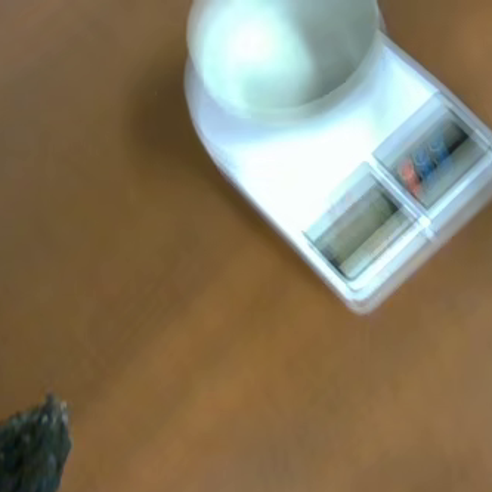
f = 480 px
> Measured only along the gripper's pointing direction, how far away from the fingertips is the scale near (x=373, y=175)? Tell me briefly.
10.4 inches from the fingertips.
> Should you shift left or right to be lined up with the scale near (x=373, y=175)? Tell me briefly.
Right, no doubt.
